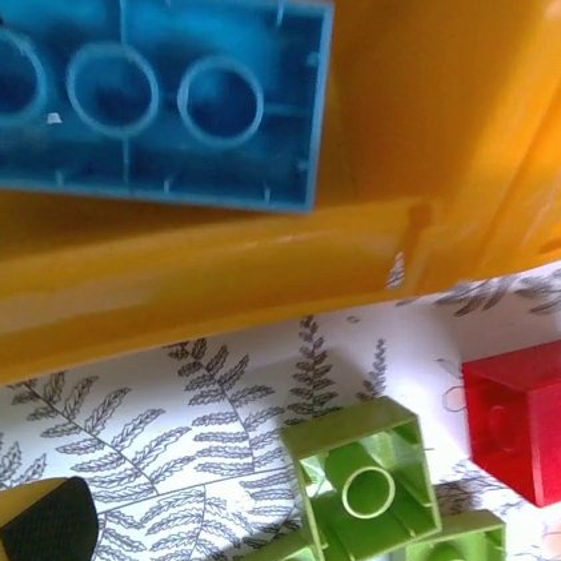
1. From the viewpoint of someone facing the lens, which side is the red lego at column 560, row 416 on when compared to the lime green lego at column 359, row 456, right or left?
left
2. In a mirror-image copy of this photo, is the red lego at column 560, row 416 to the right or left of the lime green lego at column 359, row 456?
left
